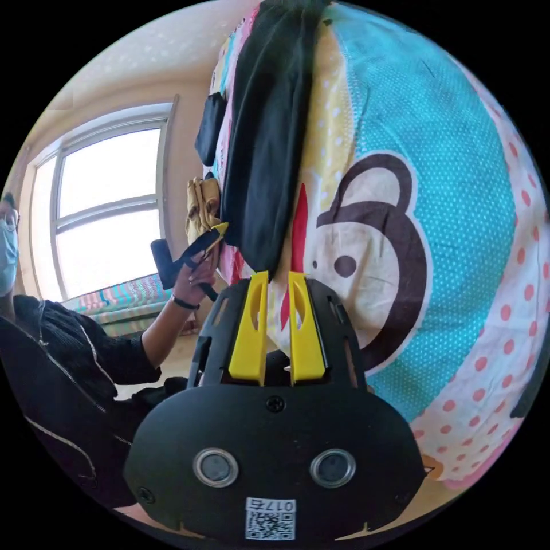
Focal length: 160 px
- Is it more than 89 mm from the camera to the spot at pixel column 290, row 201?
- yes
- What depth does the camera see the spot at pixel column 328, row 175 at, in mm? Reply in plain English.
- The spot at pixel column 328, row 175 lies at roughly 108 mm from the camera.
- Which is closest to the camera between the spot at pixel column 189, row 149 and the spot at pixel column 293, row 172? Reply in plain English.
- Of the spot at pixel column 189, row 149 and the spot at pixel column 293, row 172, the shallower in depth is the spot at pixel column 293, row 172.
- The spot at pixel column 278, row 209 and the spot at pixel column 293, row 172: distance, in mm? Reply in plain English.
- Straight-line distance, the spot at pixel column 278, row 209 to the spot at pixel column 293, row 172: 41 mm.
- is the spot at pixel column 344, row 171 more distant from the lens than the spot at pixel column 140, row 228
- no
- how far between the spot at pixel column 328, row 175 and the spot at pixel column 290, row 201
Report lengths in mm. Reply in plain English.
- The straight-line distance between the spot at pixel column 328, row 175 and the spot at pixel column 290, row 201 is 47 mm.
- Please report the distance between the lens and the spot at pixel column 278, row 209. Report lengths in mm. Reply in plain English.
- The spot at pixel column 278, row 209 has a depth from the camera of 158 mm.
